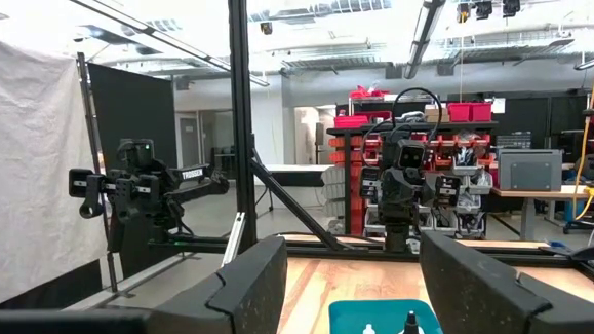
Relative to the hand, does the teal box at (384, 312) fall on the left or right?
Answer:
Right, judging by the image.
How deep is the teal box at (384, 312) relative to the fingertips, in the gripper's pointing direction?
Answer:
Around 28.7 cm to go.
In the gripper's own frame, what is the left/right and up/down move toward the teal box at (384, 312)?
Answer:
You'd move 7.6 cm right and 28.4 cm down.
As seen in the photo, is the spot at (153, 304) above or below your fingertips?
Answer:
In the photo, the spot at (153, 304) is below the fingertips.
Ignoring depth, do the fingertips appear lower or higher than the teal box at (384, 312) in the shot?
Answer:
In the shot, the fingertips appear higher than the teal box at (384, 312).
